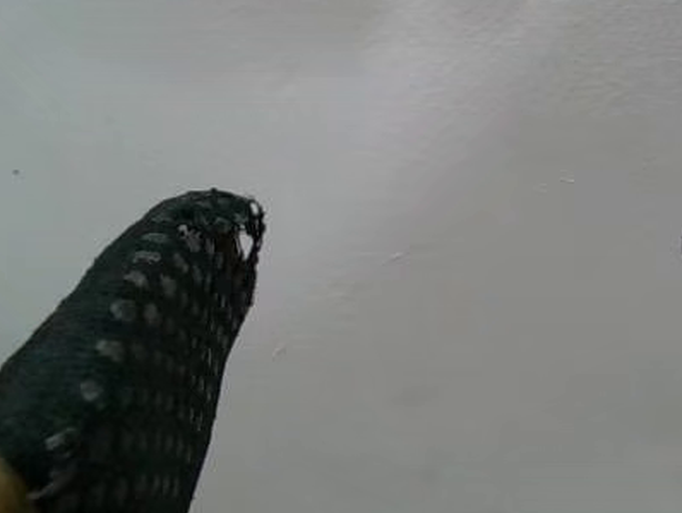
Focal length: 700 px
Question: What's the difference between how far the spot at pixel (x=95, y=141) is and how far the spot at pixel (x=672, y=117) is from the camera?
(A) 12 cm (B) 17 cm (C) 6 cm (D) 9 cm
Answer: C

Question: Which object lies further away from the lens, the spot at pixel (x=283, y=18) or the spot at pixel (x=448, y=215)?
(A) the spot at pixel (x=448, y=215) (B) the spot at pixel (x=283, y=18)
Answer: A

Question: distance from camera to the spot at pixel (x=430, y=337)?
(A) 10 cm (B) 14 cm (C) 31 cm (D) 21 cm
Answer: C

Question: From where this photo was taken, how far away is the spot at pixel (x=213, y=19)?
(A) 23 cm (B) 13 cm (C) 39 cm
Answer: A

Question: Kindly provide the distance between the spot at pixel (x=672, y=117) and the spot at pixel (x=213, y=19).
(A) 15 cm (B) 9 cm
Answer: A

Question: Estimate how far from the lens the spot at pixel (x=14, y=186) is.
(A) 19 cm (B) 30 cm
Answer: B

